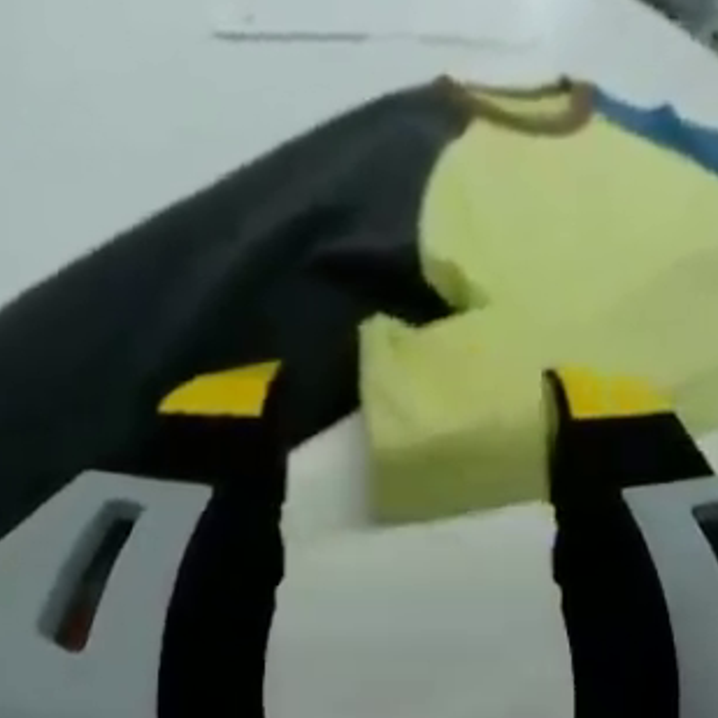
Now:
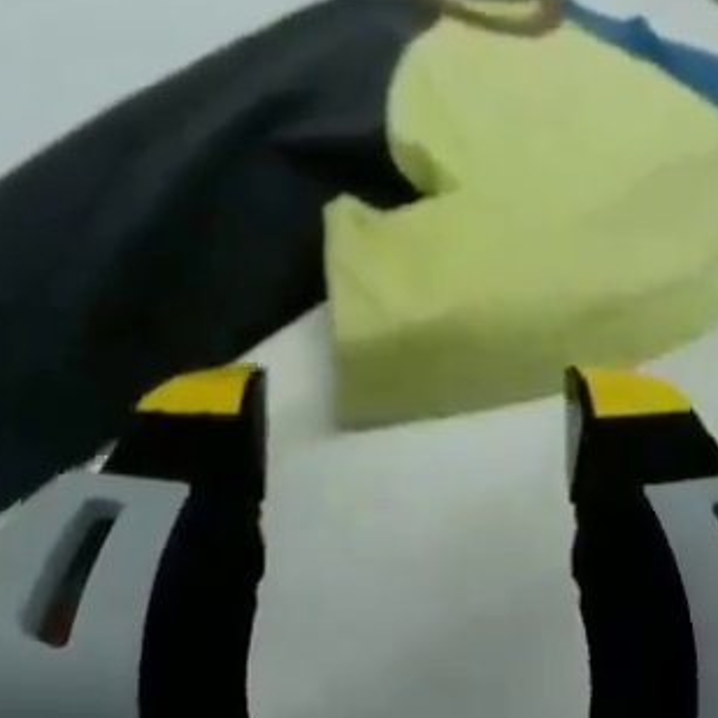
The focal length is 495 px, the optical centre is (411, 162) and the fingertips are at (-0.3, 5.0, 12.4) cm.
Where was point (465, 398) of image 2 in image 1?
[490, 497]
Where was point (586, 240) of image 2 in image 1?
[610, 342]
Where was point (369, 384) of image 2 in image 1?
[401, 486]
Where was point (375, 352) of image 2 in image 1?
[406, 460]
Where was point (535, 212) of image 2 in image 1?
[561, 319]
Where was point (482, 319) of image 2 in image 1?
[508, 425]
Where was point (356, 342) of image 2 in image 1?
[389, 451]
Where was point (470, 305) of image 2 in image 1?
[498, 413]
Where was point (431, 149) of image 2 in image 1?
[463, 267]
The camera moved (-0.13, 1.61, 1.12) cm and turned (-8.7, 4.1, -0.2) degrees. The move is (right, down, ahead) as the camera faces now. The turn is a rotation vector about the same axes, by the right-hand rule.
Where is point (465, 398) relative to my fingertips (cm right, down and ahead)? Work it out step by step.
Match in image 1: (490, 497)
Lens distortion: too large to triangulate
Depth by eye ≈ 14.5 cm
Right of the camera ≈ 1.7 cm
Down from the camera ≈ 7.5 cm
From the fingertips = (right, down, depth) − fingertips = (1.7, 7.5, 14.5) − (-0.3, 5.0, 12.4) = (2.0, 2.5, 2.1) cm
If I closed now, would that point be between the fingertips? no
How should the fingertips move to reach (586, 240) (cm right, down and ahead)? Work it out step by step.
Match in image 1: (610, 342)
Lens distortion: too large to triangulate
Depth by eye ≈ 20.1 cm
Right of the camera ≈ 7.5 cm
Down from the camera ≈ 3.3 cm
From the fingertips = (right, down, depth) − fingertips = (7.5, 3.3, 20.1) − (-0.3, 5.0, 12.4) = (7.8, -1.7, 7.7) cm
If I closed now, would that point be between the fingertips? no
